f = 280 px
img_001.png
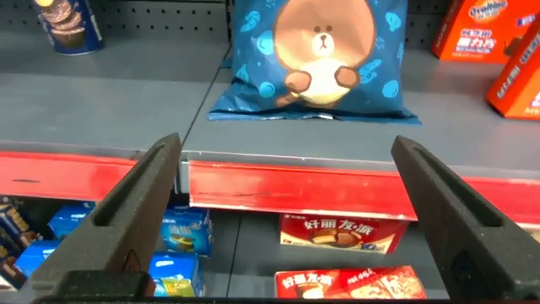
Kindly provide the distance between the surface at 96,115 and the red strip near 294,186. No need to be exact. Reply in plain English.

They're about 21cm apart.

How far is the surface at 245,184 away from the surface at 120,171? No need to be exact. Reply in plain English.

Roughly 11cm.

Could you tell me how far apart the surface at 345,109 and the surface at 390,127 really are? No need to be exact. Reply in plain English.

I get 5cm.

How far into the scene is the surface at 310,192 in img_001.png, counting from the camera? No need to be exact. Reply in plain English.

It's roughly 23cm from the lens.

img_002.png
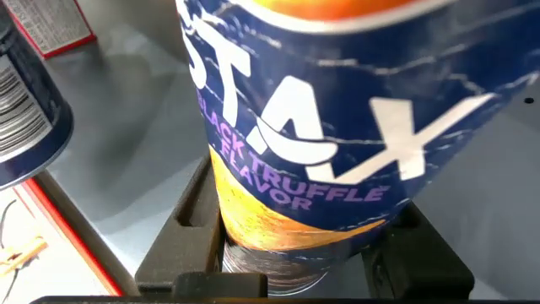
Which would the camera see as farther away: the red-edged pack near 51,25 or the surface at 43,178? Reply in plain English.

The red-edged pack near 51,25.

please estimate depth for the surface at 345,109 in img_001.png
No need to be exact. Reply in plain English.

Approximately 26cm.

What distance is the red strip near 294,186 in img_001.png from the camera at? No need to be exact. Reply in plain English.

I'd say 22cm.

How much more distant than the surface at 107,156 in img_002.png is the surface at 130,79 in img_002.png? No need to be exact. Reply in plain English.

The surface at 130,79 in img_002.png is 5cm farther back.

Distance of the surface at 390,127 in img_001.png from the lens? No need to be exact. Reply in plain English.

About 26cm from the camera.

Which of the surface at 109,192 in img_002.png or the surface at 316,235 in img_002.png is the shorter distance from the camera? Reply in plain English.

That's the surface at 316,235 in img_002.png.

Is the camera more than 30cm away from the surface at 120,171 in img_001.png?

no

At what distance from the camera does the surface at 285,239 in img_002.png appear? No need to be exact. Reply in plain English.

7cm, roughly.

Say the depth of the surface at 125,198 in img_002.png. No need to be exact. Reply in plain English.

Approximately 18cm.

